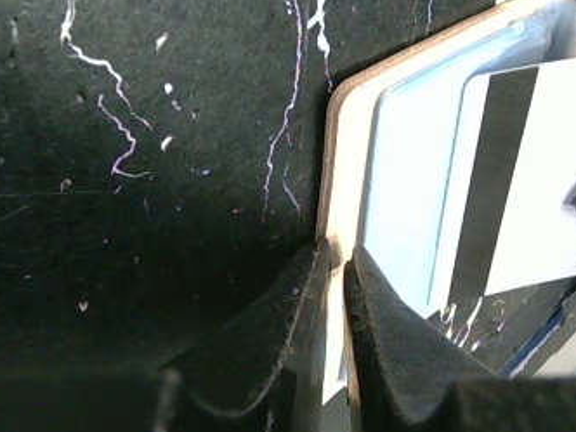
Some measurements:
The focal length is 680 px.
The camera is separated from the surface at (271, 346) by 0.090 meters.
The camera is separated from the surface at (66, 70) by 0.085 meters.
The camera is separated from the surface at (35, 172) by 0.090 meters.
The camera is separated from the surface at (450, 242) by 0.189 meters.
